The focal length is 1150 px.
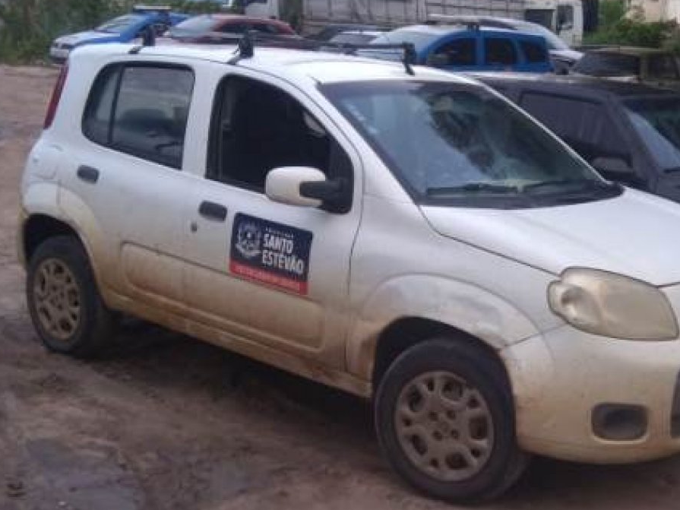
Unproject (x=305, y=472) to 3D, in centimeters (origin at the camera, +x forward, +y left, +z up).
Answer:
(484, 15, -91)

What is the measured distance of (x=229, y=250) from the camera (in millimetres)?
5174

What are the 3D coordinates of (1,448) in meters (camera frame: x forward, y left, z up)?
(5.00, 1.47, -0.84)

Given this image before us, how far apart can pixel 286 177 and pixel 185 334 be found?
1.76 meters

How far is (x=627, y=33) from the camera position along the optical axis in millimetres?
31026

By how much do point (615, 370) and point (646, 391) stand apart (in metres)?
0.14

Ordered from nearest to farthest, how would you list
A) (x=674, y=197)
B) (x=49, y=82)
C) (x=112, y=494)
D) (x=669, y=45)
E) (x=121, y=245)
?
(x=112, y=494)
(x=121, y=245)
(x=674, y=197)
(x=49, y=82)
(x=669, y=45)

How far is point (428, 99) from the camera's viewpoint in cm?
539

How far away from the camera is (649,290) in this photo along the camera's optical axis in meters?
4.29

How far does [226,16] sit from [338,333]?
18041 mm

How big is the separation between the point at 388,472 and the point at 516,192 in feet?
4.31

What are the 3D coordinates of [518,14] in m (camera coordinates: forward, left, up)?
(33.55, -5.19, 6.97)

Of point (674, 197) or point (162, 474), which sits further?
point (674, 197)

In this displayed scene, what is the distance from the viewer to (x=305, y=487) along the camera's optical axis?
468 centimetres

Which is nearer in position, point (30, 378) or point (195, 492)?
point (195, 492)

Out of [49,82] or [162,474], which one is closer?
[162,474]

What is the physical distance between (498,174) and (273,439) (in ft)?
5.12

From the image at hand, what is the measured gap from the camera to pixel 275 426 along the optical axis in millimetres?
5401

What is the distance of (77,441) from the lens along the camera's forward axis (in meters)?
5.10

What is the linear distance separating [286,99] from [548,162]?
128 centimetres

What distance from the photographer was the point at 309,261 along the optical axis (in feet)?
16.0

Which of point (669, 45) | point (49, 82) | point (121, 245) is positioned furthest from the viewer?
point (669, 45)

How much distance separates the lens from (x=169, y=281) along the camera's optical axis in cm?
550
